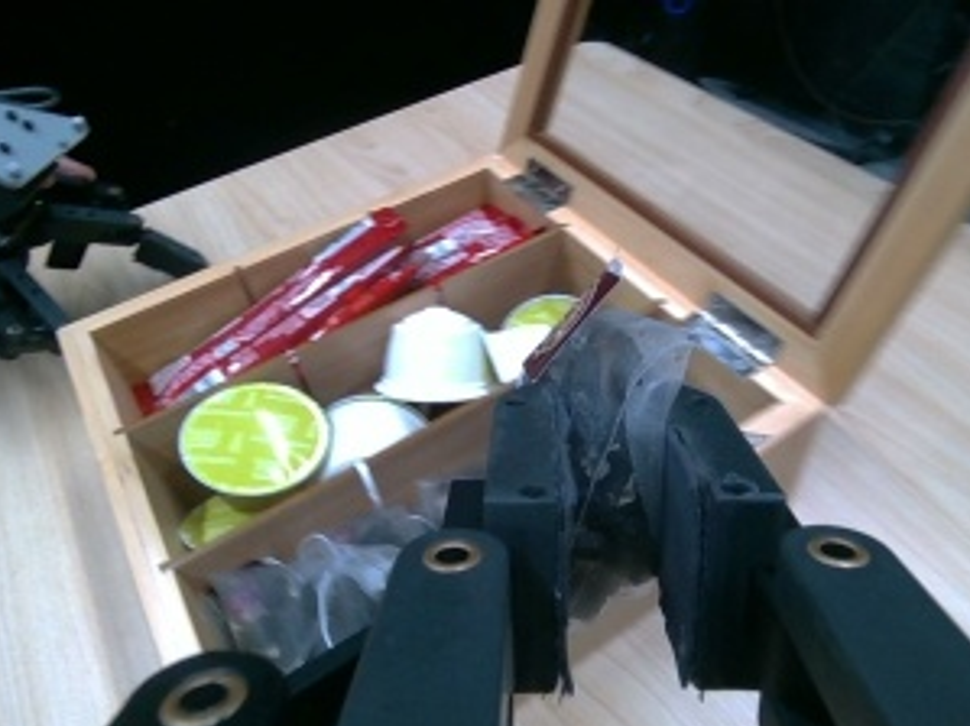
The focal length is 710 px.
<question>The cup near <433, 354> less wide than 7 centimeters? Yes or no?</question>
<answer>yes</answer>
<question>distance from the lid near <776, 234> to the cup near <433, 354> (cm)?</question>
<answer>14.4 centimeters</answer>
